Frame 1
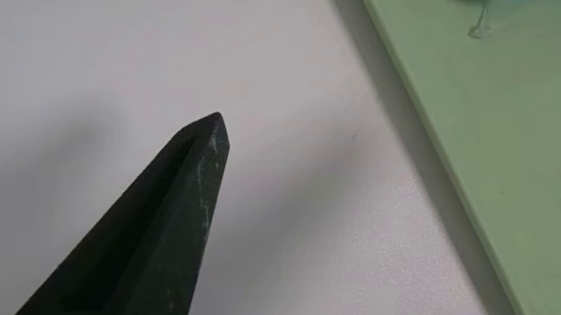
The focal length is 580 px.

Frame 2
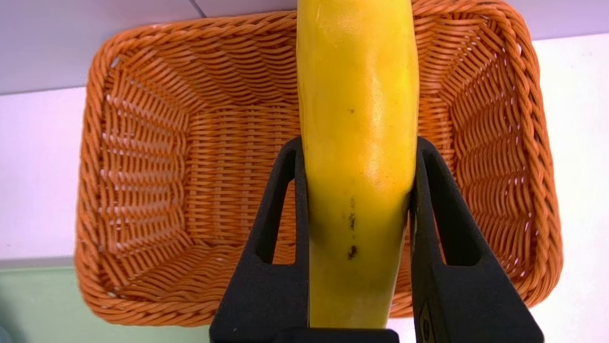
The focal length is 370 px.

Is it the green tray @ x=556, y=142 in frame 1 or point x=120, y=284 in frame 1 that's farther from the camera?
The green tray @ x=556, y=142 in frame 1

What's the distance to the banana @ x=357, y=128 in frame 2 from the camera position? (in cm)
9.1 cm

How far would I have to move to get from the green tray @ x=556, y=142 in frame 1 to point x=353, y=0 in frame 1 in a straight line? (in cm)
8.9 cm

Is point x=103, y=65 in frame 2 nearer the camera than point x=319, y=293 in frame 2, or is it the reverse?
Point x=319, y=293 in frame 2

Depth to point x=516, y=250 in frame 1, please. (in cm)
19.1 cm

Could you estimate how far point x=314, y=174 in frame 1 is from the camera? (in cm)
19.1 cm

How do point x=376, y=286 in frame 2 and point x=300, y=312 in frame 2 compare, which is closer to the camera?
Point x=300, y=312 in frame 2

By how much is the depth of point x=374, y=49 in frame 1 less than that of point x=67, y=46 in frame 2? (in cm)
9.7 cm

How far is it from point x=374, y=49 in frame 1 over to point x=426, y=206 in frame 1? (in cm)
5.7 cm

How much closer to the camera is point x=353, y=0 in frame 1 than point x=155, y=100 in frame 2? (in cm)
9.7 cm

